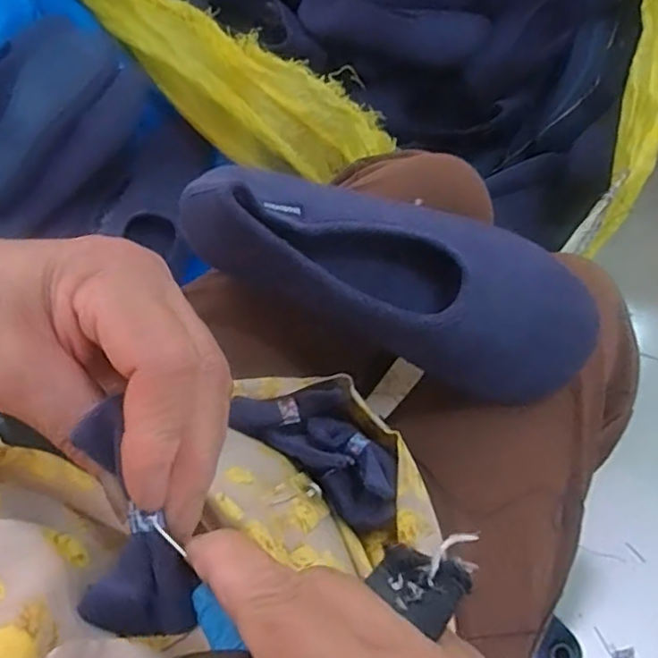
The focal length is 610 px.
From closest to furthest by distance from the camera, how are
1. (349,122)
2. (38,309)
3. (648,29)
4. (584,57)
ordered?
(38,309), (349,122), (648,29), (584,57)

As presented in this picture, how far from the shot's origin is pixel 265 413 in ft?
1.214

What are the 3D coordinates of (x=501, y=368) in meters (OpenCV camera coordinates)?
(0.101, 0.023, 0.358)

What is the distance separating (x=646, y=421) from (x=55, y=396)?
2.770ft

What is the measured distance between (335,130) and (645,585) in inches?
26.78

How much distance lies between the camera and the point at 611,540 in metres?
0.806

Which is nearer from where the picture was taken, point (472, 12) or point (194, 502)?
point (194, 502)

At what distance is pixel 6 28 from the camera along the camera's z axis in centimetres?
79.7

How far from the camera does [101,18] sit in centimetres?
81.3

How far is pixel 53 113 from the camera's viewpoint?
71.9cm

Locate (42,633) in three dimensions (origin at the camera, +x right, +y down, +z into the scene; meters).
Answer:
(-0.075, 0.079, 0.159)

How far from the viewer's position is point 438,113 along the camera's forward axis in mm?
860

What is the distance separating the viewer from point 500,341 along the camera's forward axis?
1.160ft

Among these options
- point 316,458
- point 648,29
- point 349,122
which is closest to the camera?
point 316,458

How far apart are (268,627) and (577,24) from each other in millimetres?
902

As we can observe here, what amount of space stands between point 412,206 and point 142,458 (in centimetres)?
26.0

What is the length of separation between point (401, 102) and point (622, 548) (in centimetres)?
67.1

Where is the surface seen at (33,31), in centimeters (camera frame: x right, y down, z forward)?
(-36.1, -36.3, 74.9)

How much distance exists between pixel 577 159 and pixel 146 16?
585 mm

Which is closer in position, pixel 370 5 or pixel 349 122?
pixel 349 122

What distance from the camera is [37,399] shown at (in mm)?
192

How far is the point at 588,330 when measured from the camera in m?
0.360
